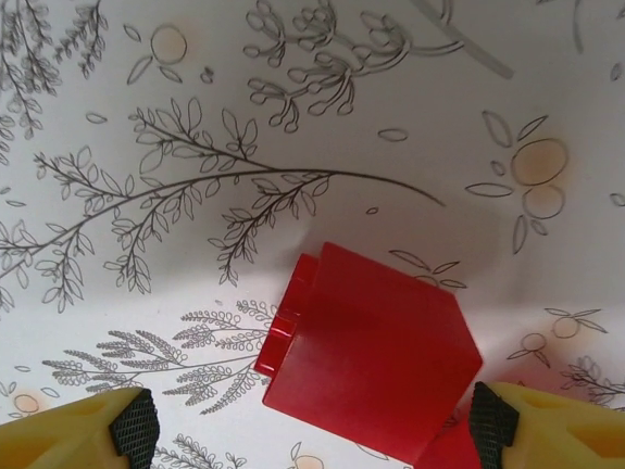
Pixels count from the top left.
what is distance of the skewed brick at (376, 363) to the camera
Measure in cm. 8.9 cm
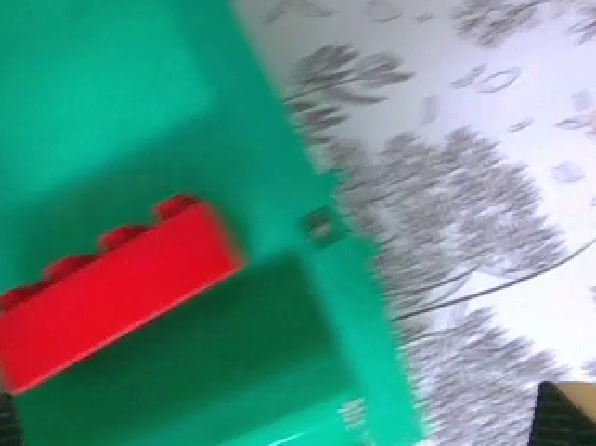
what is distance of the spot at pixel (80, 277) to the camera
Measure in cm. 17.7 cm
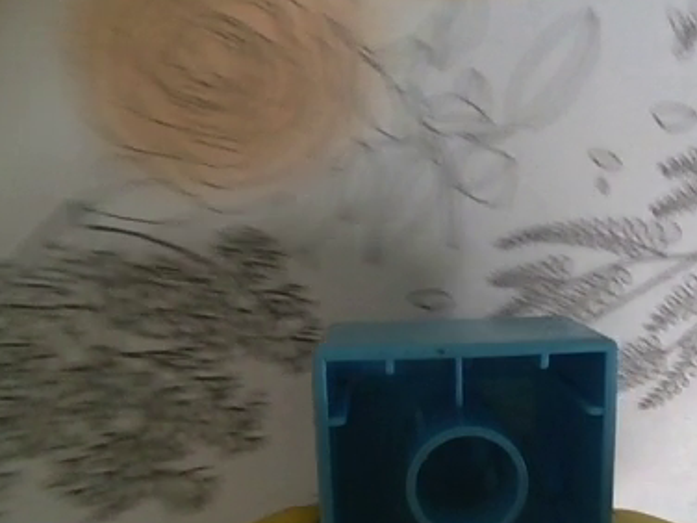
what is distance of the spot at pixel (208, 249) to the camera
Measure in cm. 11.0 cm
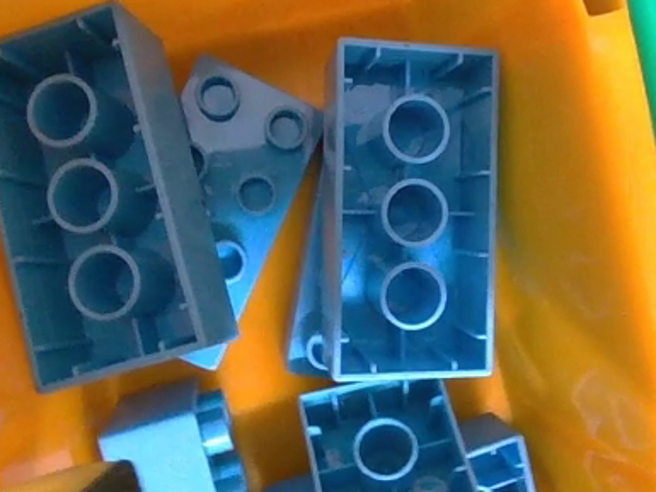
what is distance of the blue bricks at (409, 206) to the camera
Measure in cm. 13.0 cm
